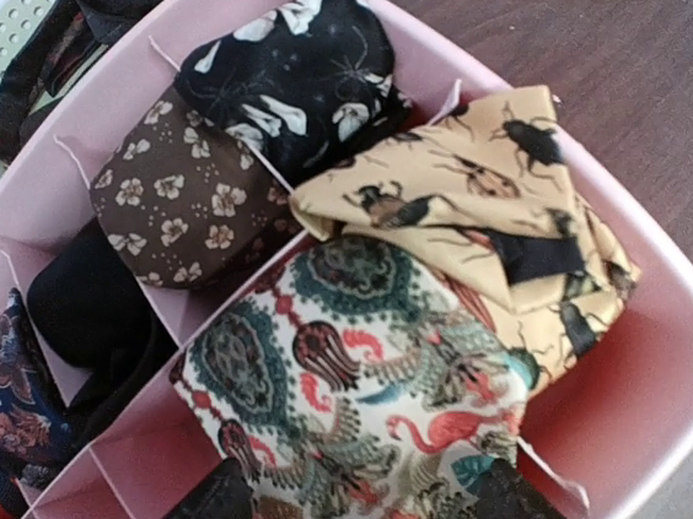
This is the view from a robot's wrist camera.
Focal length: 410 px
Prompt: For this image, is the camera closer to point [269, 480] or not, when compared with point [591, 152]? Format: JSON
Response: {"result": true}

Prompt: Tell me the distance between the camera and point [245, 449]. (Unit: cm) Format: JSON
Response: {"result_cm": 9.6}

Prompt: Would you say point [52, 76] is behind point [91, 390], depth-wise, from the camera's view? Format: JSON
Response: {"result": true}

Prompt: Between point [591, 152] and point [269, 480], how far is it in cm? Format: JSON
Response: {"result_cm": 19.8}

